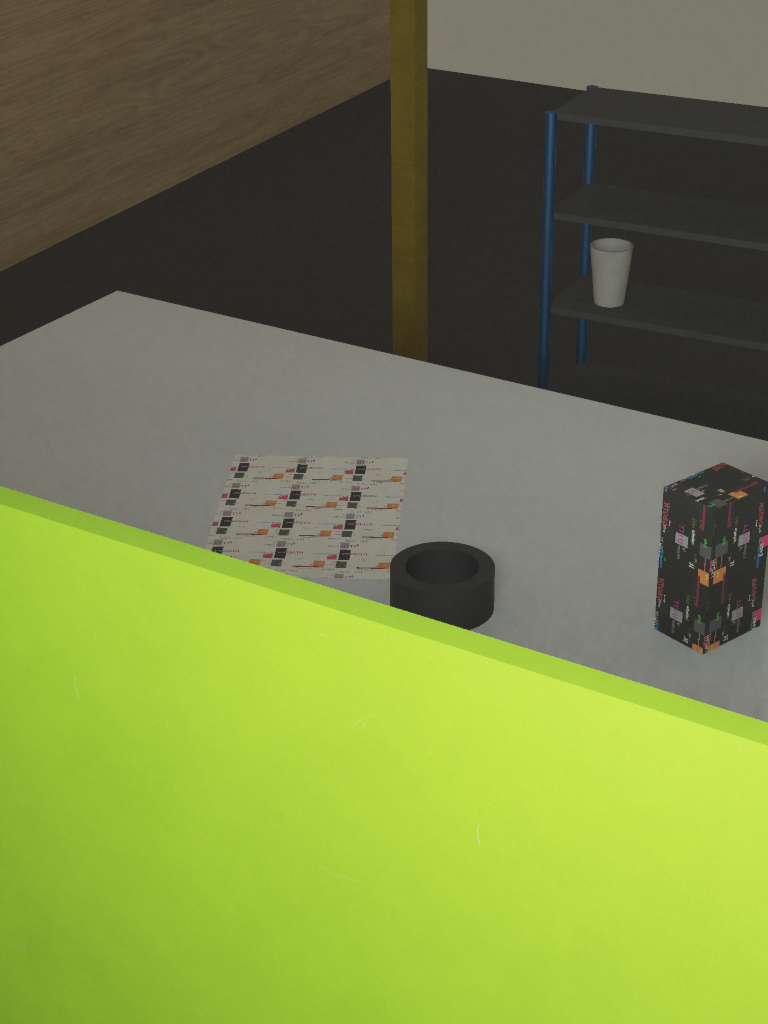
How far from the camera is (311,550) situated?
2.029 metres

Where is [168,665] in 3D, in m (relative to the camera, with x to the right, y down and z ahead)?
(-0.138, 0.098, 1.188)

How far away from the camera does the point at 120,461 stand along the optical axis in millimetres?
2234

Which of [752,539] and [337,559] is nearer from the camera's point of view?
[752,539]

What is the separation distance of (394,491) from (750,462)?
432 millimetres

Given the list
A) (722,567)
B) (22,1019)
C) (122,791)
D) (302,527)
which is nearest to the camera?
(122,791)

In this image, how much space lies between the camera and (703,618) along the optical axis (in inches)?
71.32

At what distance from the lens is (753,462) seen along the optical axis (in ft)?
7.265

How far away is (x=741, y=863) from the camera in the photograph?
39.40 inches

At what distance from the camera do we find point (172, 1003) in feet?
4.369

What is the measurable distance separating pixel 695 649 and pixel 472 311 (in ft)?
9.309

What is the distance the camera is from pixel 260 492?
2.155 m

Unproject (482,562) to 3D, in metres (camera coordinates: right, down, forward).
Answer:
(0.101, 0.052, 1.902)

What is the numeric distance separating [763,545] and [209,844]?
0.791m

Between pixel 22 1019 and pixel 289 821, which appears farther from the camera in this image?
pixel 22 1019

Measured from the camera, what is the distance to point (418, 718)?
1.087 m

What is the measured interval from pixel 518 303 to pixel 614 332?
0.972ft
